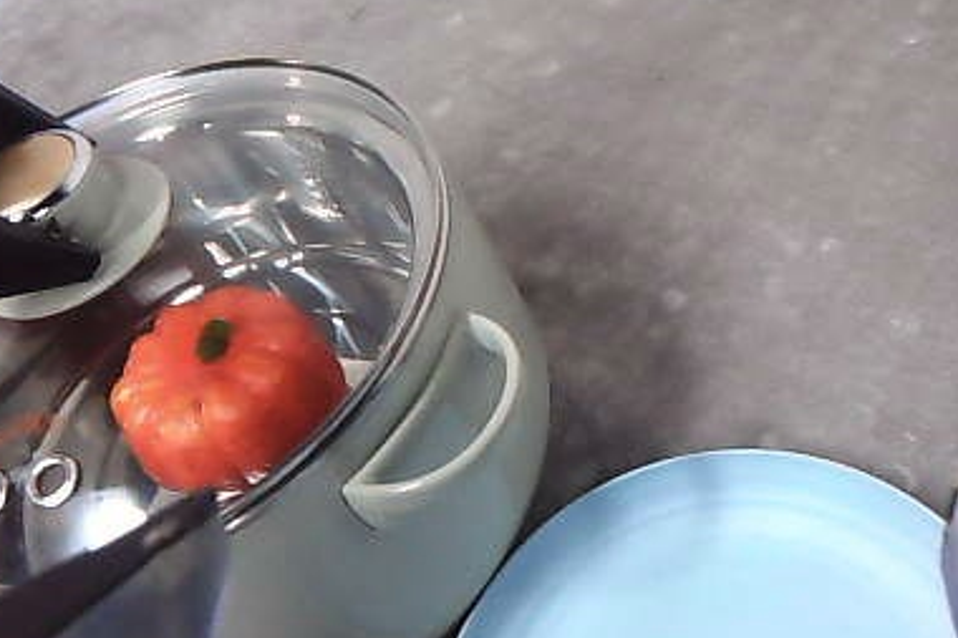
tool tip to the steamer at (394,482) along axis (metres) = 0.19
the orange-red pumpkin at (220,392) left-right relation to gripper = left
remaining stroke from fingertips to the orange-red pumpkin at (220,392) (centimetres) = 25
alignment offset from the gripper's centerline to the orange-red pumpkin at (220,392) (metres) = 0.13 to the left, then 0.10 down
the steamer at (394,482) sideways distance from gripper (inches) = 2 to the left
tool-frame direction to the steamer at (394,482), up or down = down
